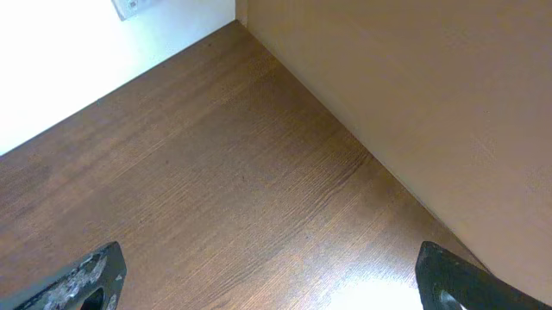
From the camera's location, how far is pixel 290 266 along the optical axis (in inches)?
18.11

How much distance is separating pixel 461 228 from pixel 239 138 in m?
0.431

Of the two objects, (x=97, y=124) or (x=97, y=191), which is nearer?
(x=97, y=191)

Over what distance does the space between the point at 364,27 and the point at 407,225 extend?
0.352m

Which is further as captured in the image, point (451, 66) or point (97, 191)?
point (97, 191)

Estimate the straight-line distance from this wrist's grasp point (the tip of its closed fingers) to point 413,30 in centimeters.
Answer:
35.9

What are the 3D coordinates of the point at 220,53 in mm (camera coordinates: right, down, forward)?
(-111, -210, 584)

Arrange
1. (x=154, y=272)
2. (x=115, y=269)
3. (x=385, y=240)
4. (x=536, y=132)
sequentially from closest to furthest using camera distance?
(x=115, y=269) → (x=536, y=132) → (x=154, y=272) → (x=385, y=240)

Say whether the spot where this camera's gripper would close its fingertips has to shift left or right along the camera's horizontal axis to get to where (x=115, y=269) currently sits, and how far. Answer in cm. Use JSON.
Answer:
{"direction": "left", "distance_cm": 4.8}

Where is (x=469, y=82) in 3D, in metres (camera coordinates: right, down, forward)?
(0.235, -0.086, 0.333)

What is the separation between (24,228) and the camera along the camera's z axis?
427 millimetres

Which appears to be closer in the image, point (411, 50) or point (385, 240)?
point (411, 50)

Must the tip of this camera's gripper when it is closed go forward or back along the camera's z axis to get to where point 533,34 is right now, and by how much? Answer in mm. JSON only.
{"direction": "forward", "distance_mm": 169}

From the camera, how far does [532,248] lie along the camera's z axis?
408 millimetres

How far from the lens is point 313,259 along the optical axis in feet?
1.538

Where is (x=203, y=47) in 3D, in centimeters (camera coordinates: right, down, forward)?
(-14.5, -22.2, 58.3)

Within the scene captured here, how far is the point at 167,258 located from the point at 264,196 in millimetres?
184

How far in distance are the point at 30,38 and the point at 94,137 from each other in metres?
0.182

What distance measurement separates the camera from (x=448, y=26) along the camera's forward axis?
1.027 feet

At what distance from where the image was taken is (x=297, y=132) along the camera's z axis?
54.6 centimetres

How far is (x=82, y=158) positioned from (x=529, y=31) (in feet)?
2.032

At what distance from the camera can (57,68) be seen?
40.5 centimetres

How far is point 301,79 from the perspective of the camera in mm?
581

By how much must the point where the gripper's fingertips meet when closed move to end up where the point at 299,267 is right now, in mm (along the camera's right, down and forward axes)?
(44, 153, 367)

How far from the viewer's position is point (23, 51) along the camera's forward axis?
356 mm

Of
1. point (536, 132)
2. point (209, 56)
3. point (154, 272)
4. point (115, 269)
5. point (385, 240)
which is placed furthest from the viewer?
point (209, 56)

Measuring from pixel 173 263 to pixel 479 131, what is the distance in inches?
18.76
